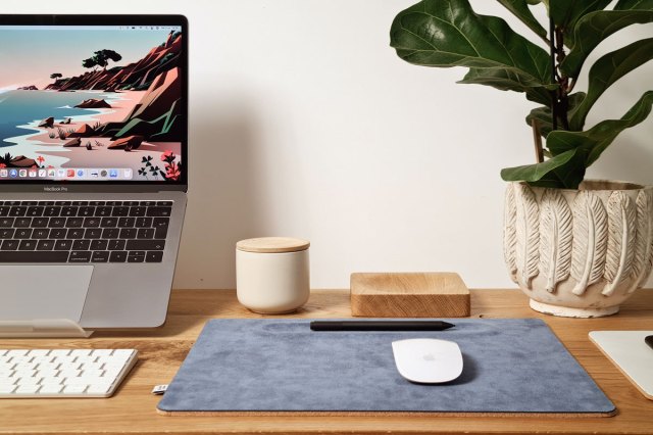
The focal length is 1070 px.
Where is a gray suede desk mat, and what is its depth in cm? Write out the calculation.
Position in the image: (372, 371)
Opposite edges: (180, 371), (587, 374)
Apparent span = sqrt((587 - 180)^2 + (374 - 371)^2) = 407 px
True span: about 36.0 cm
Distance = focal length * true span / apparent span = 1070 * 36.0 / 407 = 94.6 cm
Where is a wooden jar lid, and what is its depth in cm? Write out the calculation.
Position in the image: (272, 245)
Opposite edges: (236, 245), (309, 244)
Apparent span = sqrt((309 - 236)^2 + (245 - 244)^2) = 73 px
True span: about 7.7 cm
Distance = focal length * true span / apparent span = 1070 * 7.7 / 73 = 112.9 cm
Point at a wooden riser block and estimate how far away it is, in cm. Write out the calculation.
Position in the image: (409, 295)
Opposite edges: (350, 294), (468, 296)
Apparent span = sqrt((468 - 350)^2 + (296 - 294)^2) = 118 px
True span: about 12.4 cm
Distance = focal length * true span / apparent span = 1070 * 12.4 / 118 = 112.4 cm
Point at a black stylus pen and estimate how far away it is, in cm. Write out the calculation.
Position in the image: (380, 325)
Opposite edges: (310, 326), (454, 325)
Apparent span = sqrt((454 - 310)^2 + (326 - 325)^2) = 144 px
True span: about 14.3 cm
Distance = focal length * true span / apparent span = 1070 * 14.3 / 144 = 106.3 cm
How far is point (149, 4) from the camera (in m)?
1.278
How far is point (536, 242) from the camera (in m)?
1.106
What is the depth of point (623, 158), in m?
1.276
